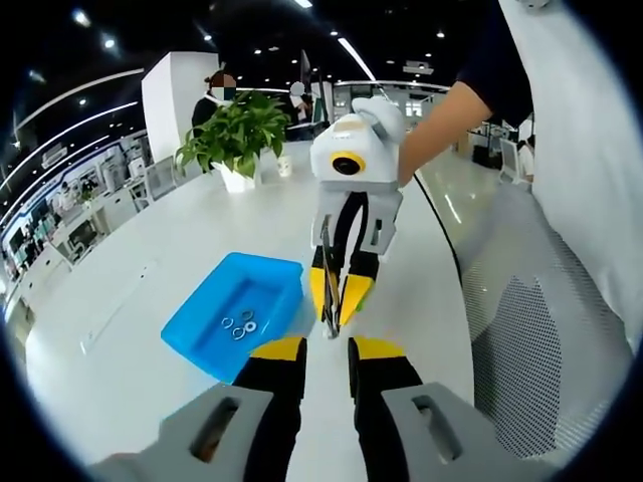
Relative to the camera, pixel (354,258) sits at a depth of 180 millimetres.
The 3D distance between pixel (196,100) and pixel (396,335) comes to 3662 millimetres.
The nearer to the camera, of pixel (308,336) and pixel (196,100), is pixel (308,336).
